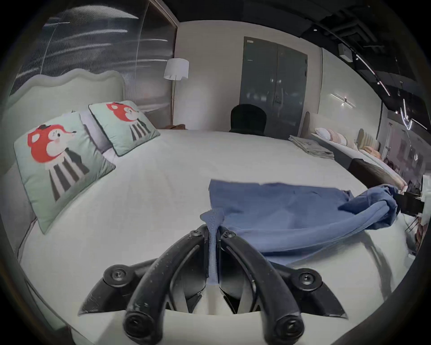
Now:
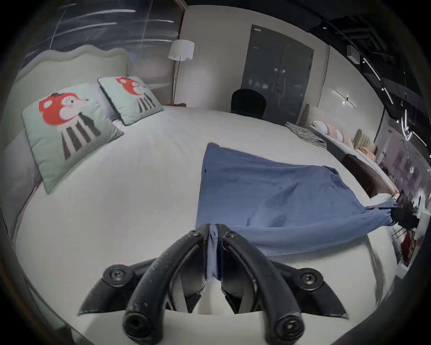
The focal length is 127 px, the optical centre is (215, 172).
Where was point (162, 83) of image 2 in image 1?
[160, 104]
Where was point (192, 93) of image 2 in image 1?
[190, 113]
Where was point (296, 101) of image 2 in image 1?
[296, 110]
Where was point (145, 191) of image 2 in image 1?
[134, 250]
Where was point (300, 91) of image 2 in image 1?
[299, 99]
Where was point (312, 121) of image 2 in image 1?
[314, 129]
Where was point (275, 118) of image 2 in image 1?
[277, 132]
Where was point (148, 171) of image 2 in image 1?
[137, 222]
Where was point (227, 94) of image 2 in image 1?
[225, 111]
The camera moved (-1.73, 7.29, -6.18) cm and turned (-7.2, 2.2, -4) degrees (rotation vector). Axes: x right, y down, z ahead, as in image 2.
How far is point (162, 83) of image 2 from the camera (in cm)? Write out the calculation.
In image 1: (160, 104)
Lens distortion: too large to triangulate
Estimated depth ≈ 168.0 cm
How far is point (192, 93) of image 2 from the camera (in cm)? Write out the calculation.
In image 1: (190, 113)
Lens distortion: too large to triangulate
Estimated depth ≈ 218.0 cm
